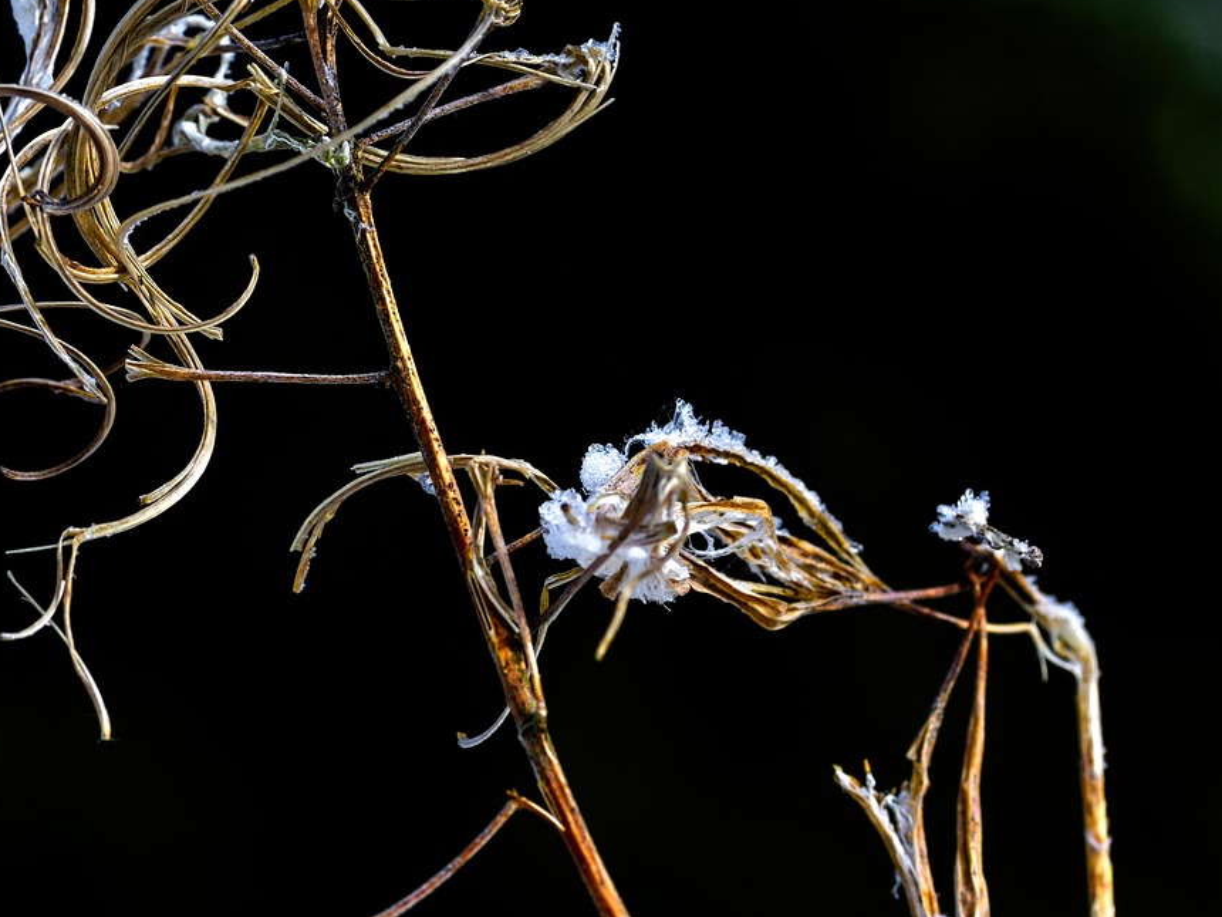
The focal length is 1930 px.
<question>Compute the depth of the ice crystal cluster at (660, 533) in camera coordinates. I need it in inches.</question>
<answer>6.9 inches</answer>
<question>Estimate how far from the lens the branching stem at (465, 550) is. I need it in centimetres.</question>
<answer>18.1 centimetres</answer>
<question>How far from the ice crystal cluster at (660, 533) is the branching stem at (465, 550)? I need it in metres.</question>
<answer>0.018 metres</answer>
